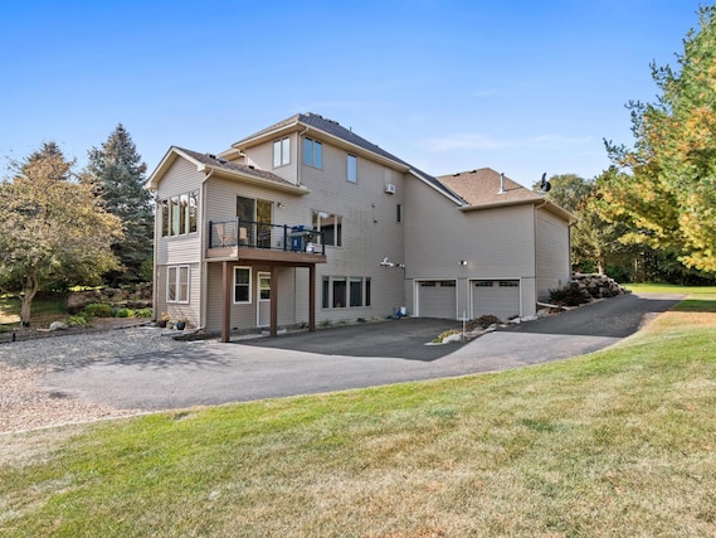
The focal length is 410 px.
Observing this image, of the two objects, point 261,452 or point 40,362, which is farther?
point 40,362

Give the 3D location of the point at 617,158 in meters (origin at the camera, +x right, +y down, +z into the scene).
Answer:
(7.08, -3.03, 11.27)

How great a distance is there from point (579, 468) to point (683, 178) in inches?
261

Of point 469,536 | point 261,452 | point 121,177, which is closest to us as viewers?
point 469,536

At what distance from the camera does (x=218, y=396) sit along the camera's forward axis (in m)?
7.02

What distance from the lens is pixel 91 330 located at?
15.0 m

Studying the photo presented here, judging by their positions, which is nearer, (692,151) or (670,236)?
(692,151)

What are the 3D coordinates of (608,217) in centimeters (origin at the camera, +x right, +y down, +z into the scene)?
(703, -145, 1158)

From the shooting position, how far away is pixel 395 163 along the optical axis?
2152cm

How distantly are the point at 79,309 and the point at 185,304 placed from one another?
7.84 metres

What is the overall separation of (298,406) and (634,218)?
9.81 m

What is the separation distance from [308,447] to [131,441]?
214 cm

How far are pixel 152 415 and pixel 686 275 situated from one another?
48.7 m

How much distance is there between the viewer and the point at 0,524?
3050 millimetres

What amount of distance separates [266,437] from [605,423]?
3.69 m

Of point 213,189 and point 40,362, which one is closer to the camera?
point 40,362

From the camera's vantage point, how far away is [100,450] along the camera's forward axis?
14.7 feet

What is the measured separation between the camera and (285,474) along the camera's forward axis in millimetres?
3634

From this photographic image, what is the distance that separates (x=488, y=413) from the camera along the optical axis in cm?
497

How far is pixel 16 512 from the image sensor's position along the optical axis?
10.6 feet

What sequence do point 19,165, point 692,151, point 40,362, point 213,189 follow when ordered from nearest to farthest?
point 692,151, point 40,362, point 213,189, point 19,165

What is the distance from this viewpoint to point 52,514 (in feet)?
10.3

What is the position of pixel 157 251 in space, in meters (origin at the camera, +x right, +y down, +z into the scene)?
(-8.28, -0.73, 16.96)
